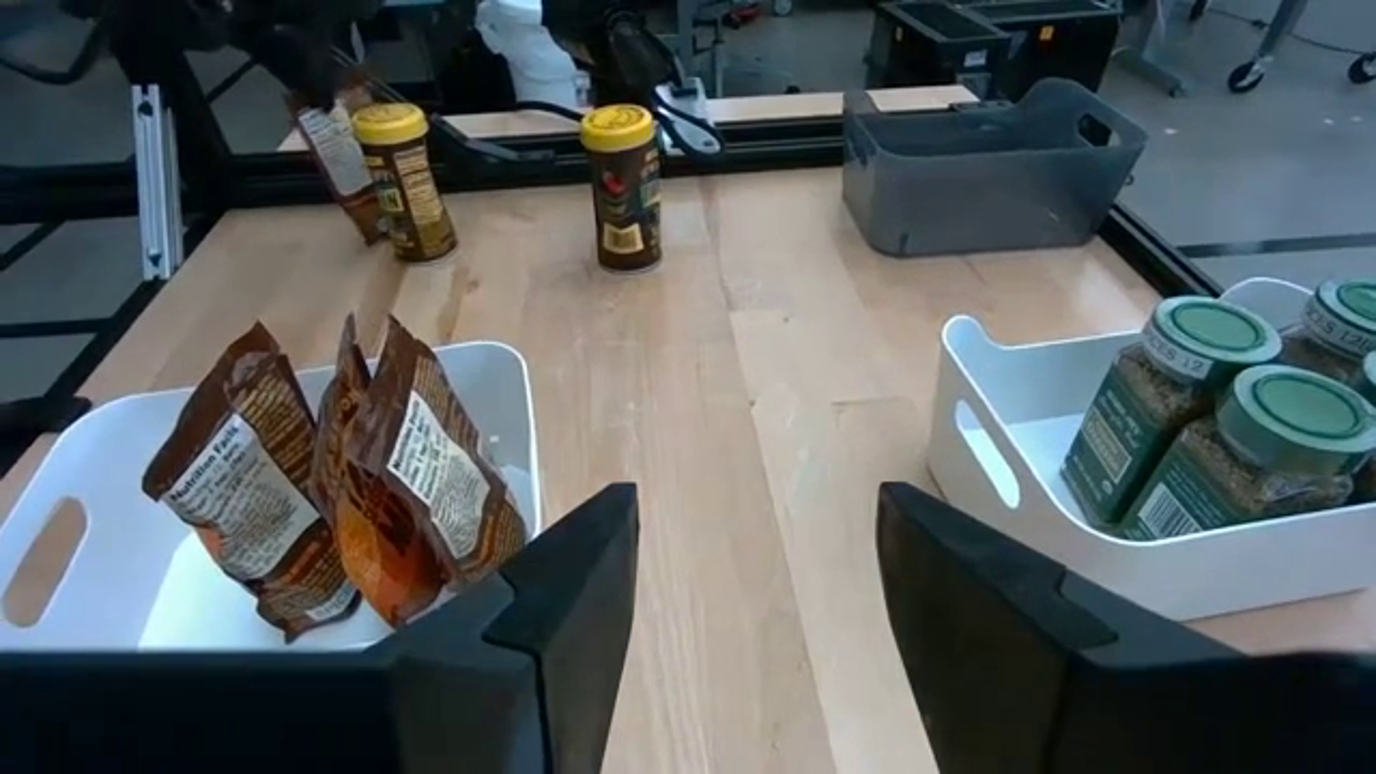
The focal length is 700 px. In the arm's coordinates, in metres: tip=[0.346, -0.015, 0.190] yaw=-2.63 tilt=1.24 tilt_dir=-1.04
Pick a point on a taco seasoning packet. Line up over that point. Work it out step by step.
Taco seasoning packet: at (394, 570)
Where the gripper would land: below the picture
Offset right in the picture ~ -0.141 m
Offset up in the picture ~ 0.098 m
Picture right, in the arm's axes = (cos(yaw), sin(yaw)) = (cos(-2.63), sin(-2.63)) = (-0.872, -0.490)
Picture up, in the arm's axes = (-sin(yaw), cos(yaw)) = (0.490, -0.872)
Move = offset right * picture right + offset up * picture up = -0.141 * (-0.872, -0.490) + 0.098 * (0.490, -0.872) = (0.171, -0.016) m
Goal = tip + move = (0.346, -0.015) + (0.171, -0.016) = (0.517, -0.031) m
Distance to move = sqrt(0.171**2 + (-0.016)**2) = 0.172 m
Already lined up (within 0.02 m)? 0.172 >= 0.02, so no
